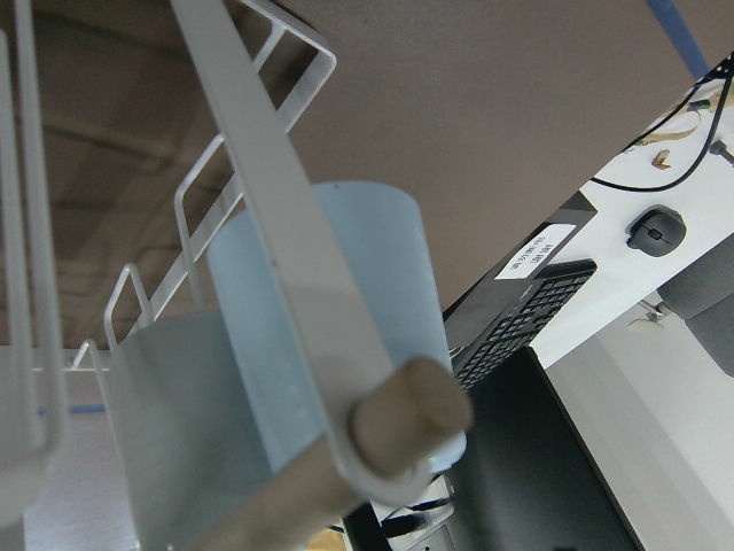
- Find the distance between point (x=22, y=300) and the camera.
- 11.0 cm
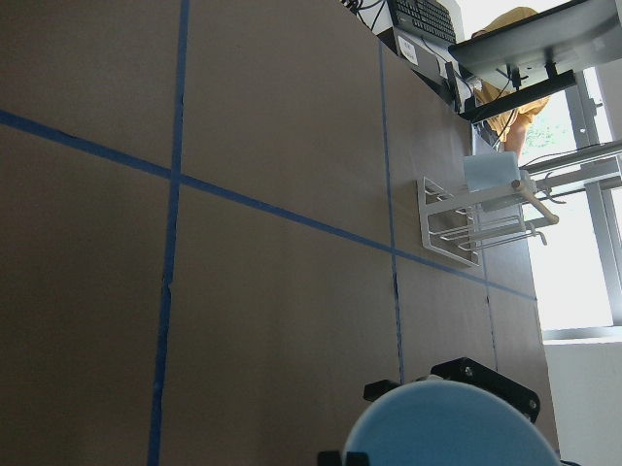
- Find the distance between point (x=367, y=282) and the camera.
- 63.5 cm
